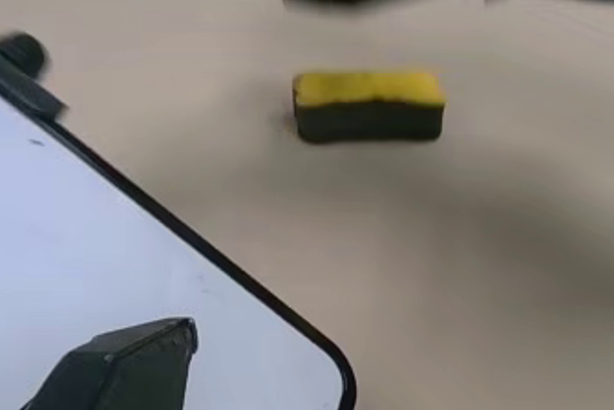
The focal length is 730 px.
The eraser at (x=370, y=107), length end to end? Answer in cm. Maybe 6.9 cm.
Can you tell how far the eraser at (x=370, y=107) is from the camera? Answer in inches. It's roughly 12.8 in from the lens.
